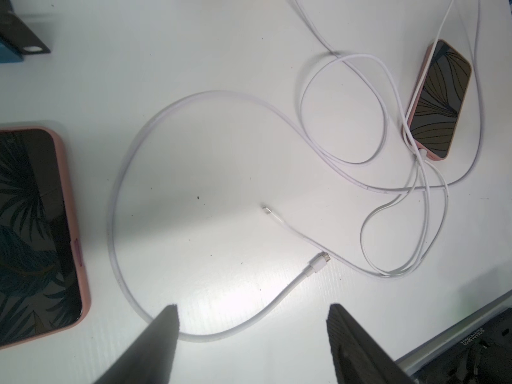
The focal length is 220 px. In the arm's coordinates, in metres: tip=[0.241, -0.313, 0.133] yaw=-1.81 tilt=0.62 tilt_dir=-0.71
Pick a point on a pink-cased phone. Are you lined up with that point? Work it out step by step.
Pink-cased phone: pixel (29, 300)
Spot straight below the gripper: (214, 255)
Gap right in the picture ≈ -0.140 m
Gap up in the picture ≈ -0.022 m
Picture right, in the arm's axes = (cos(yaw), sin(yaw)) = (cos(-1.81), sin(-1.81)) = (-0.237, -0.972)
Picture up, in the arm's axes = (-sin(yaw), cos(yaw)) = (0.972, -0.237)
Move = gap right · picture right + gap up · picture up = -0.140 · (-0.237, -0.972) + (-0.022) · (0.972, -0.237) = (0.012, 0.141) m
New position = tip + move = (0.241, -0.313) + (0.012, 0.141) = (0.253, -0.172) m
Distance to move = √(0.012² + 0.141²) = 0.142 m
Lined up (within 0.02 m)? 0.142 ≥ 0.02, so no
